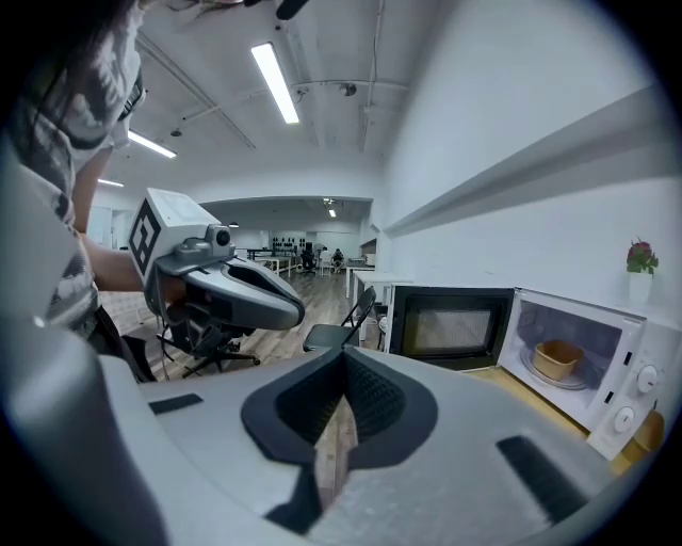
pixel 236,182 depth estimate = 3.1 m
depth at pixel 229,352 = 1.2 m
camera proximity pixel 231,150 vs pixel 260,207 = pixel 231,150
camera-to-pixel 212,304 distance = 0.1 m
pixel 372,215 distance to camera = 3.2 m
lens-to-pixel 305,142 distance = 3.0 m
